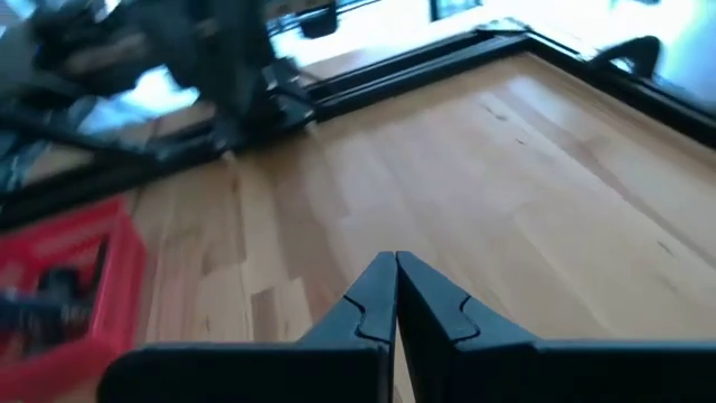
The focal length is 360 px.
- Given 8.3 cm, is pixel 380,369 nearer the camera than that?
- Yes
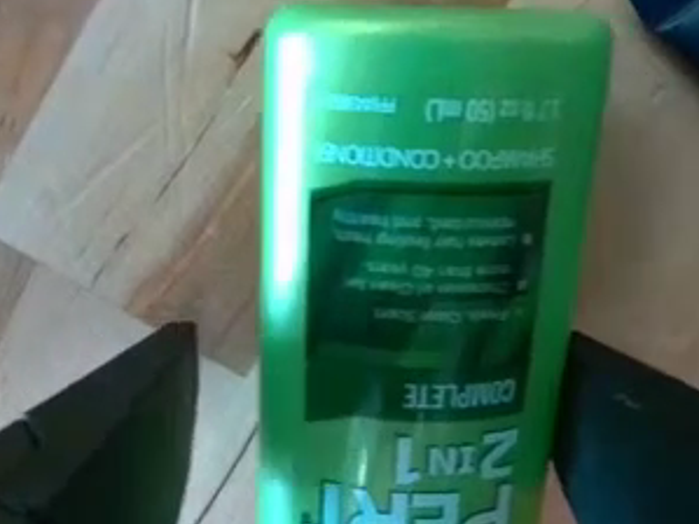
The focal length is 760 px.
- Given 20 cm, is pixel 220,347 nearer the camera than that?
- Yes
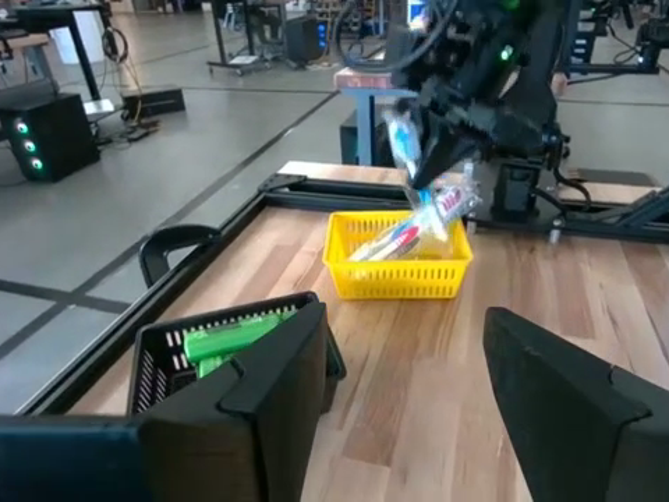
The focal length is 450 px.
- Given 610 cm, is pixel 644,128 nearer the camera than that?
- Yes
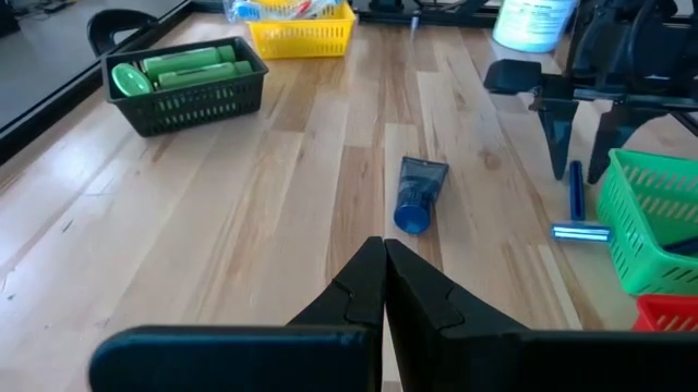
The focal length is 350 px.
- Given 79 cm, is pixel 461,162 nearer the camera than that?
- Yes
